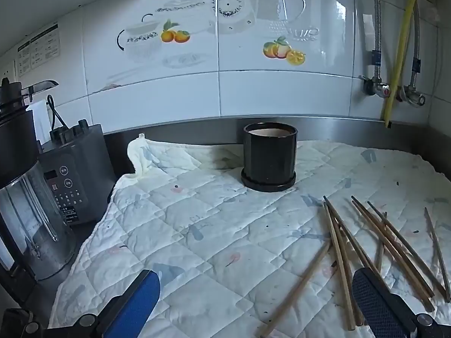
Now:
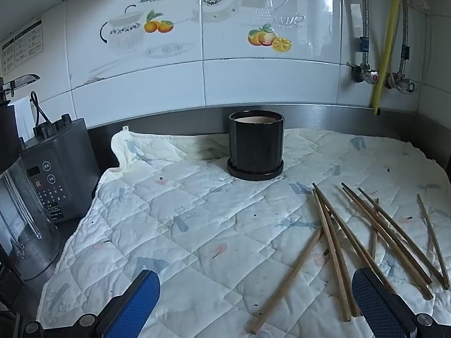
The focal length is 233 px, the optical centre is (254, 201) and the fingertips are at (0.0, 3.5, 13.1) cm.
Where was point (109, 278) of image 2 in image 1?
[125, 282]
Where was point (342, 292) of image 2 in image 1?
[347, 302]
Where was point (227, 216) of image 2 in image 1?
[240, 226]
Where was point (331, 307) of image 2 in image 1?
[337, 316]
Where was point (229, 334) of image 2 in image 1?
out of view
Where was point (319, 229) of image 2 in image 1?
[329, 241]
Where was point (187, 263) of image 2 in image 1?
[201, 270]
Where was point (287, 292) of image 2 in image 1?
[296, 301]
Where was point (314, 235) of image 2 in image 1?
[323, 246]
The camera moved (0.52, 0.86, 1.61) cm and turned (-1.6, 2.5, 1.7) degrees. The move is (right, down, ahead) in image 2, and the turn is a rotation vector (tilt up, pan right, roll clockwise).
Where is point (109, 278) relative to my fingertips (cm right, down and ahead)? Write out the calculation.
In image 1: (125, 282)
Lens distortion: too large to triangulate
Depth by eye ≈ 27.3 cm
Right of the camera ≈ -20.9 cm
Down from the camera ≈ 11.0 cm
From the fingertips = (right, down, depth) - fingertips = (-20.9, 11.0, 27.3) - (0.0, 3.5, 13.1) = (-20.9, 7.5, 14.2) cm
Between the fingers? no
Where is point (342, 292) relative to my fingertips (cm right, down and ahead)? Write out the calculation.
In image 1: (347, 302)
Lens distortion: too large to triangulate
Depth by eye ≈ 26.4 cm
Right of the camera ≈ 11.1 cm
Down from the camera ≈ 11.6 cm
From the fingertips = (right, down, depth) - fingertips = (11.1, 11.6, 26.4) - (0.0, 3.5, 13.1) = (11.1, 8.1, 13.3) cm
Between the fingers? no
